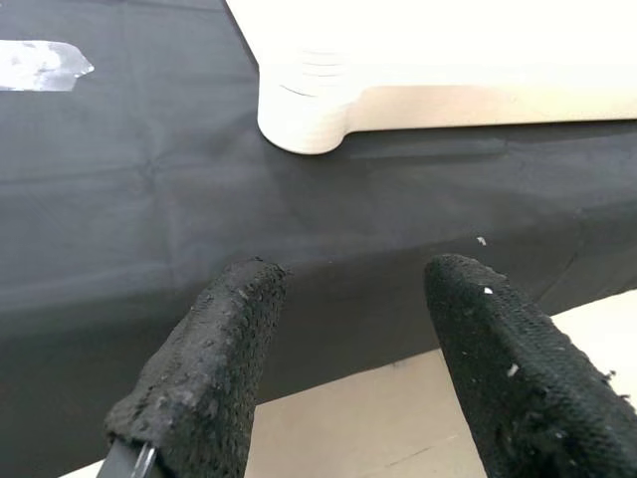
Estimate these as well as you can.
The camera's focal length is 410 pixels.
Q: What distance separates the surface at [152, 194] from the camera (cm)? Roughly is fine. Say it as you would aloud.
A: nineteen centimetres
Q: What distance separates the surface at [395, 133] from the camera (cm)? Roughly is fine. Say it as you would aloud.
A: twenty-seven centimetres
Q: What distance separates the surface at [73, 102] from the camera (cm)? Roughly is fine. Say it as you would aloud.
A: twenty-two centimetres
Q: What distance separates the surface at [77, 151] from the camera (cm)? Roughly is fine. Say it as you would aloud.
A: twenty centimetres
